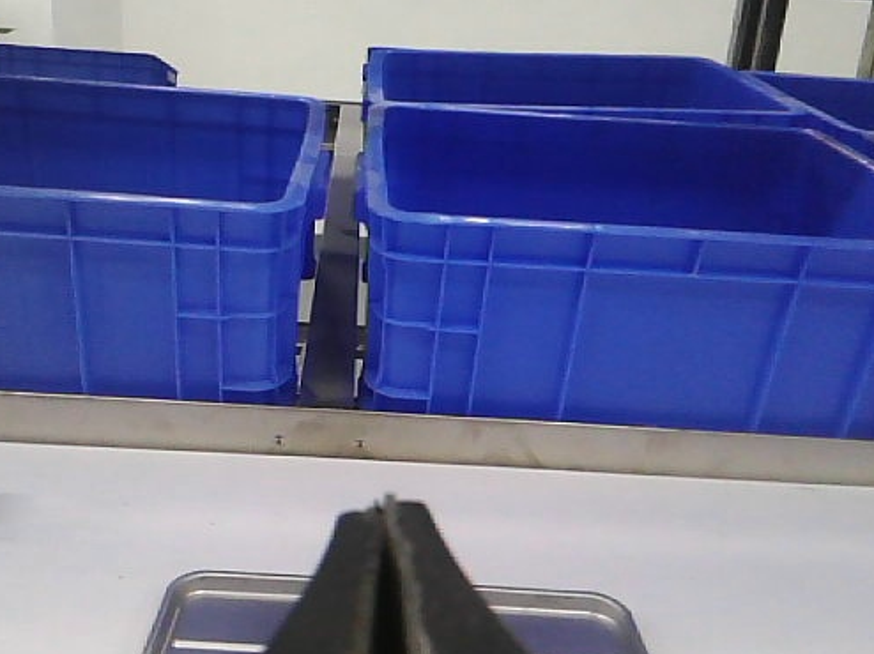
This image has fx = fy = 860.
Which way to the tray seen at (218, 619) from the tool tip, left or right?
Left.
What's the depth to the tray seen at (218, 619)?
0.427 metres.
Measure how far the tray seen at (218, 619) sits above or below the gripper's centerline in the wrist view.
Down by 0.209 metres.
